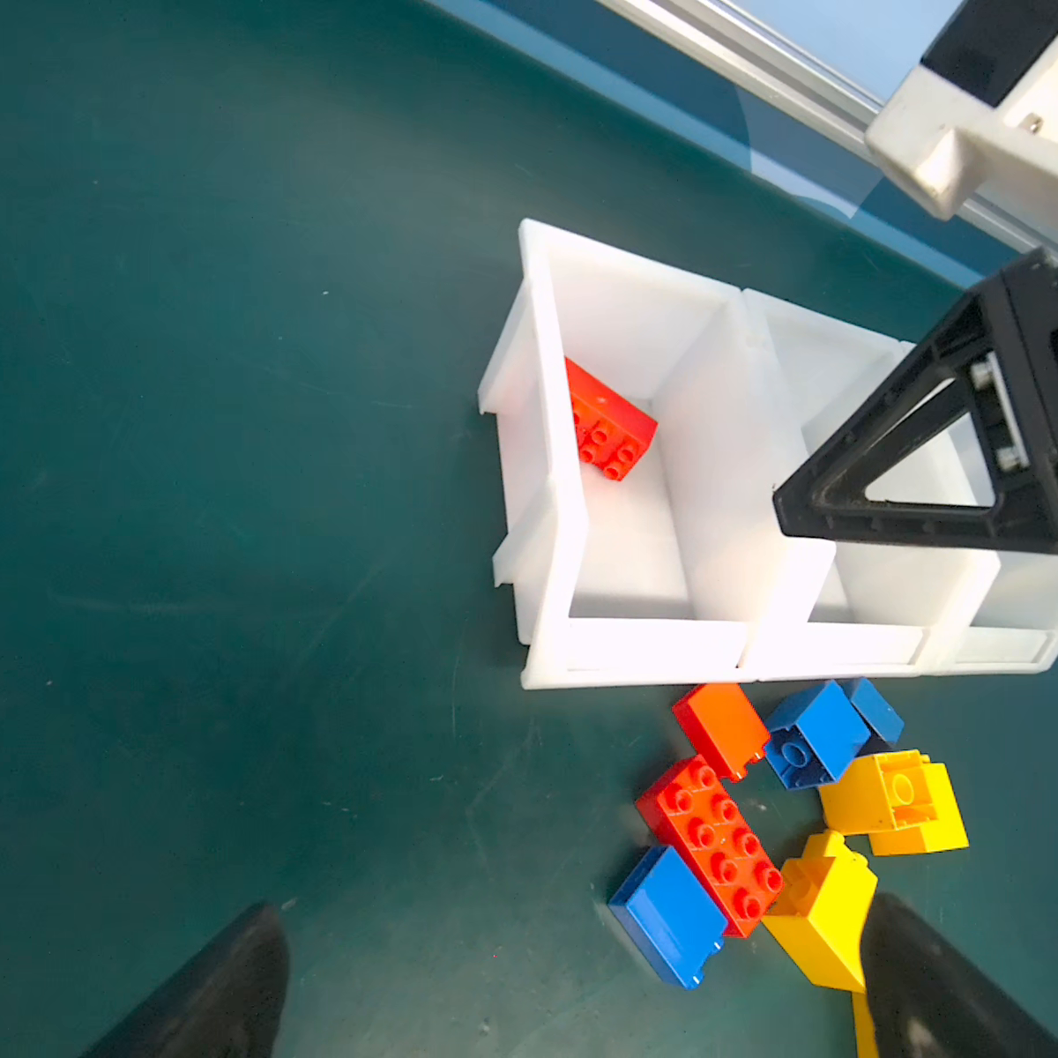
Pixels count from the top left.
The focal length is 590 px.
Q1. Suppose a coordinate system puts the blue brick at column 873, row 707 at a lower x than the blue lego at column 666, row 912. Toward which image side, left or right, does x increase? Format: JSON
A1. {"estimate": "left"}

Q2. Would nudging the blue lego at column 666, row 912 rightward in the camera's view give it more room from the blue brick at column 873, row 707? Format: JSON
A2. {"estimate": "no"}

